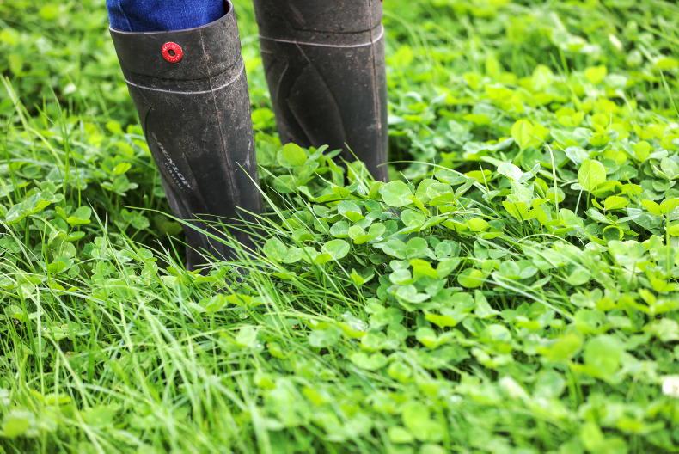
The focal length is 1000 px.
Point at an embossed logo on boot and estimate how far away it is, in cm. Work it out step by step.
Pixel: (172, 167)
Edges: (151, 133), (186, 189)
Apparent size = √((186 - 151)² + (189 - 133)²) = 66 px
Physical size ≈ 8.0 cm
Distance = focal length × physical size / apparent size = 1000 × 8.0 / 66 = 121.2 cm
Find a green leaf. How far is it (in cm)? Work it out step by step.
Pixel: (603, 356)
Edges: (602, 377), (605, 334)
Apparent size = √((605 - 602)² + (377 - 334)²) = 43 px
Physical size ≈ 4.2 cm
Distance = focal length × physical size / apparent size = 1000 × 4.2 / 43 = 97.7 cm
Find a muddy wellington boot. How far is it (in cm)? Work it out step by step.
Pixel: (196, 125)
Edges: (175, 33), (227, 257)
Apparent size = √((227 - 175)² + (257 - 33)²) = 230 px
Physical size ≈ 27.4 cm
Distance = focal length × physical size / apparent size = 1000 × 27.4 / 230 = 119.1 cm
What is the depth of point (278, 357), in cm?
106.3
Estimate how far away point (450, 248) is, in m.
1.15
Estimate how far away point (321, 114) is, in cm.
134.6
